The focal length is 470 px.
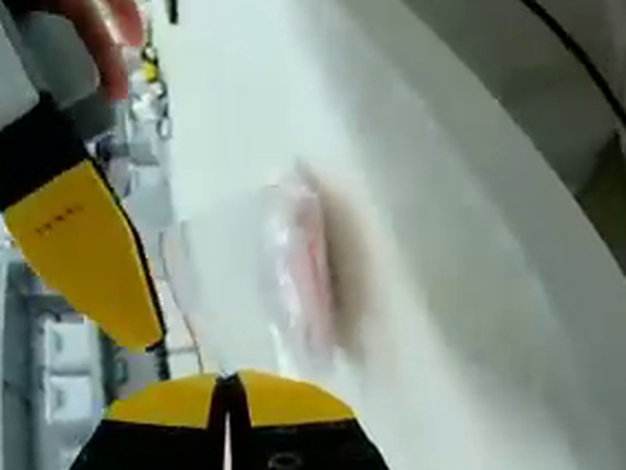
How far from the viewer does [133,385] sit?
274.0 centimetres

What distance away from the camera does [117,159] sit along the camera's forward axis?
12.071ft

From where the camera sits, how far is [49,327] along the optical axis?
221.8 centimetres

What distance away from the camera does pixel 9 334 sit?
2.32m

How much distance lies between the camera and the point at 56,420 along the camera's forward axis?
75.95 inches

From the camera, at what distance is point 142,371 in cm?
280.4
